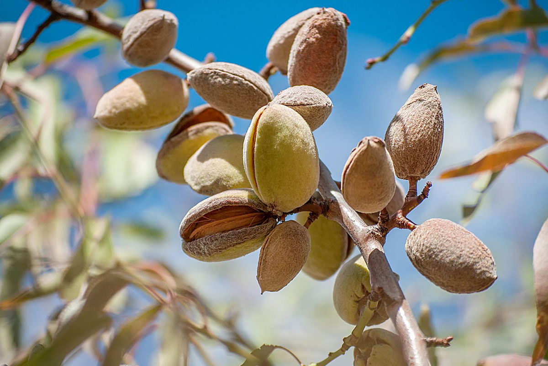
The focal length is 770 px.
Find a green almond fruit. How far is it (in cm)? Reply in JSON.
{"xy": [280, 158], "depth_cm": 26.1}
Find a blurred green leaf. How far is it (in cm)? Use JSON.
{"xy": [438, 56], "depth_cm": 43.6}
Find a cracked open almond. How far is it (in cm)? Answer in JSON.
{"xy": [226, 226], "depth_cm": 28.2}
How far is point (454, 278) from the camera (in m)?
0.249
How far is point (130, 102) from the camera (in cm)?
31.3
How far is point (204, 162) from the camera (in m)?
0.297
